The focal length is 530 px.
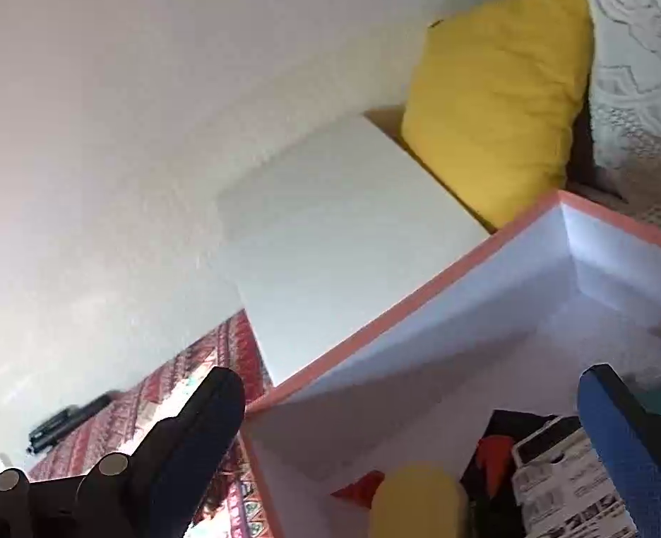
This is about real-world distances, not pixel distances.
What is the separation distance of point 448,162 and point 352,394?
350 mm

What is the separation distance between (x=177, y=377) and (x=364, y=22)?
64.9 centimetres

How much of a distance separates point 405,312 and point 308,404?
0.352ft

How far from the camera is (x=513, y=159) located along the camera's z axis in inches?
20.43

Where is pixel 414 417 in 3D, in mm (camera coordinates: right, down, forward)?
(73, 135, 420)

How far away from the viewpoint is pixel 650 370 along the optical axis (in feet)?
1.053

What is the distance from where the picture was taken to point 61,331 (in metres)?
0.810

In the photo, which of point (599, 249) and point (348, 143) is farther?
point (348, 143)

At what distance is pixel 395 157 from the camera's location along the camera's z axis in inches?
26.85

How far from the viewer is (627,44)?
0.412m

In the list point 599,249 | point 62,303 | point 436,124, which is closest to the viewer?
point 599,249

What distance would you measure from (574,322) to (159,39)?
0.723 metres

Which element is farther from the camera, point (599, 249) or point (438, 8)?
point (438, 8)

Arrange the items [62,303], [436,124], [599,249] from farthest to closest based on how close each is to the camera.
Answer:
[62,303] → [436,124] → [599,249]

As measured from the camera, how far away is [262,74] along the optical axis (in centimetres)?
74.8

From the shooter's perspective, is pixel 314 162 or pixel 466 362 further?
pixel 314 162

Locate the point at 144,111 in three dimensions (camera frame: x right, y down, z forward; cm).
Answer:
(-31.5, -25.2, 72.7)

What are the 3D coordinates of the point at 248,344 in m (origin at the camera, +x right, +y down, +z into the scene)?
(-0.120, 0.108, 0.686)

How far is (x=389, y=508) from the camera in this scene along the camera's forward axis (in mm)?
320

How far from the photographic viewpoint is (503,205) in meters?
0.532

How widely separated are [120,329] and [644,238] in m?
0.834

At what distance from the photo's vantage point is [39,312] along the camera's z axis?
78.8 cm

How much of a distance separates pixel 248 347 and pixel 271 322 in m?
0.133
